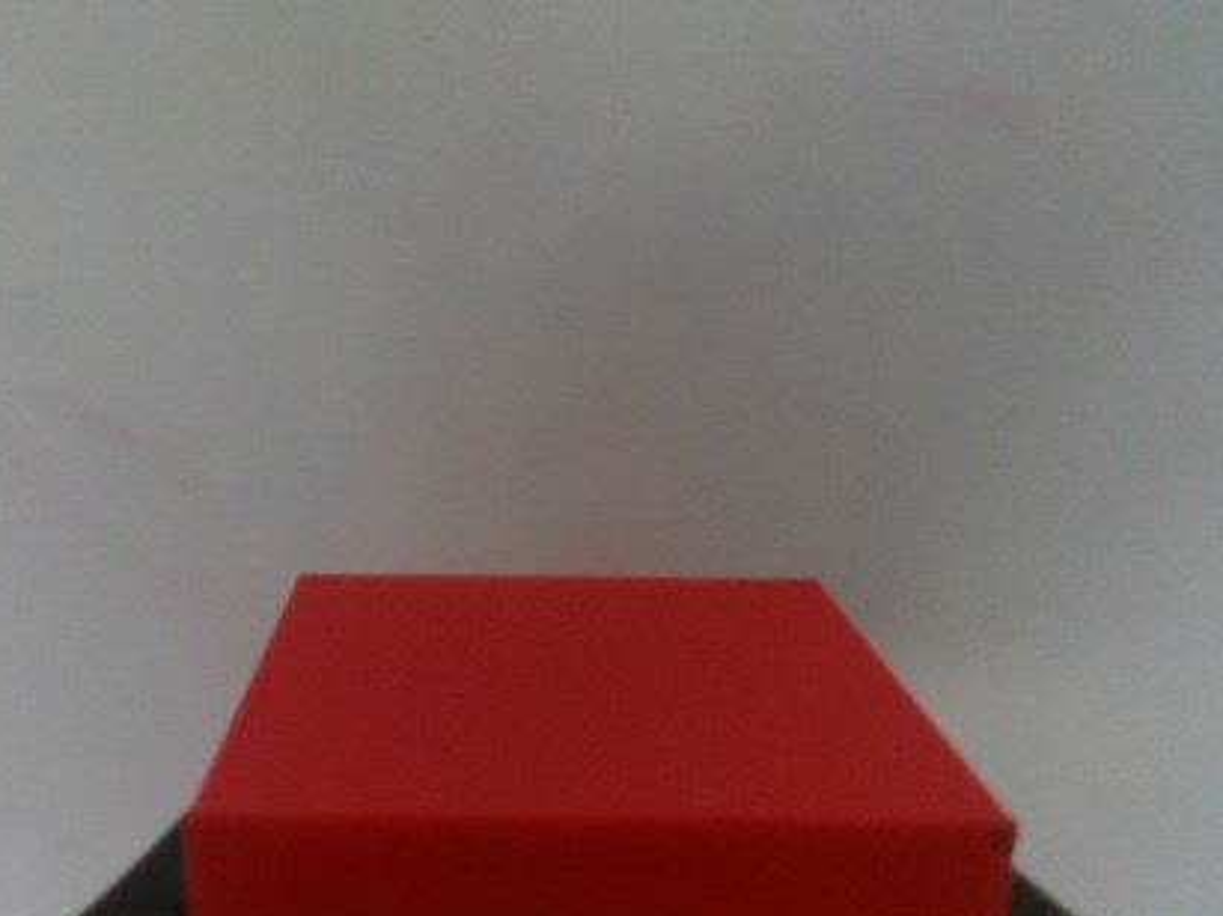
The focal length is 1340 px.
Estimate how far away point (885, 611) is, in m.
0.18
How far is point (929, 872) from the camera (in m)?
0.09
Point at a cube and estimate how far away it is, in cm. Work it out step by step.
Position in the image: (596, 819)
Edges: (185, 823), (1010, 823)
Apparent size = 1010 − 185 = 825 px
Physical size ≈ 5.6 cm
Depth = focal length × physical size / apparent size = 1340 × 5.6 / 825 = 9.1 cm
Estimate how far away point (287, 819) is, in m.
0.09
